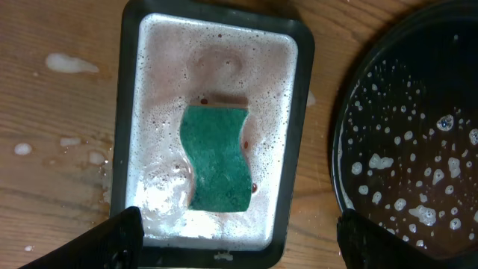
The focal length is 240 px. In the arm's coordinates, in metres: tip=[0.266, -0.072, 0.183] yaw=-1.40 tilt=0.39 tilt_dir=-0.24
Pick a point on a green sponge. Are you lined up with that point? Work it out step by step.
Green sponge: at (211, 124)
Spot straight below the gripper: (215, 151)
Error right in the image ~ -0.004 m
Error up in the image ~ 0.028 m
Image right, in the arm's axes = (cos(yaw), sin(yaw)) = (cos(-1.40), sin(-1.40)) = (0.170, -0.985)
Image up, in the arm's axes = (-sin(yaw), cos(yaw)) = (0.985, 0.170)
Move = error right * image right + error up * image up = -0.004 * (0.170, -0.985) + 0.028 * (0.985, 0.170) = (0.027, 0.009) m
New position = tip + move = (0.266, -0.072) + (0.027, 0.009) = (0.293, -0.063) m
Distance to move = sqrt(0.027**2 + 0.009**2) = 0.028 m
Lined up (within 0.02 m)? 0.028 >= 0.02, so no
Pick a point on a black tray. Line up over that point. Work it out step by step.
Black tray: at (158, 257)
Spot straight below the gripper: (215, 151)
Error right in the image ~ -0.063 m
Error up in the image ~ -0.120 m
Image right, in the arm's axes = (cos(yaw), sin(yaw)) = (cos(-1.40), sin(-1.40)) = (0.170, -0.985)
Image up, in the arm's axes = (-sin(yaw), cos(yaw)) = (0.985, 0.170)
Move = error right * image right + error up * image up = -0.063 * (0.170, -0.985) + (-0.120) * (0.985, 0.170) = (-0.129, 0.042) m
New position = tip + move = (0.266, -0.072) + (-0.129, 0.042) = (0.137, -0.030) m
Distance to move = sqrt((-0.129)**2 + 0.042**2) = 0.136 m
Lined up before moving (within 0.02 m)? 0.136 >= 0.02, so no
